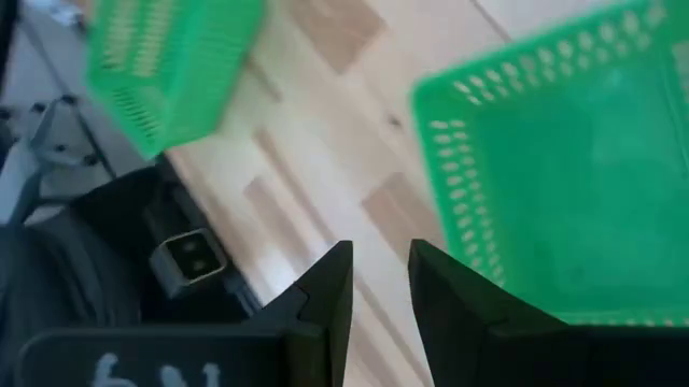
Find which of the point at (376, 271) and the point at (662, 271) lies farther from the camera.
the point at (376, 271)
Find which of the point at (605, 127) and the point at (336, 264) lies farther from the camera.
the point at (605, 127)
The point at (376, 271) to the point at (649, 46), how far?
19.3 cm
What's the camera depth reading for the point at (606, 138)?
16.7 cm
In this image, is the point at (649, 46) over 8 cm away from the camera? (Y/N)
Y
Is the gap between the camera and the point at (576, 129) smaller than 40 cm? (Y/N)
Y
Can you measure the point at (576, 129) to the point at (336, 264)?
15.5 cm
